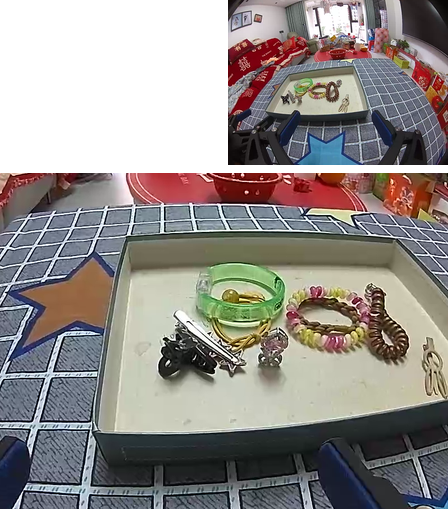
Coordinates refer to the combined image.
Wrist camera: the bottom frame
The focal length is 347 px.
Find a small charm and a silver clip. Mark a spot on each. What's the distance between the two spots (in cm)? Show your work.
Small charm: pixel (273, 346), depth ~ 20.9 cm
Silver clip: pixel (205, 341), depth ~ 23.5 cm
Difference in the image plane ~ 4.1 cm
Depth difference = 23.5 - 20.9 = 2.6 cm
Straight-line distance = sqrt(difference in the image plane**2 + depth difference**2) = sqrt(4.1**2 + 2.6**2) = 4.9 cm
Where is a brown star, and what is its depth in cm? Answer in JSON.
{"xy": [68, 305], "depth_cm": 29.4}
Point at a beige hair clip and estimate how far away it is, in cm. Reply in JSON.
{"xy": [434, 375], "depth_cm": 21.1}
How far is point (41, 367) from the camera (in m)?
0.239
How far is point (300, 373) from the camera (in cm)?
22.1
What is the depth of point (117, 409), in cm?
20.9
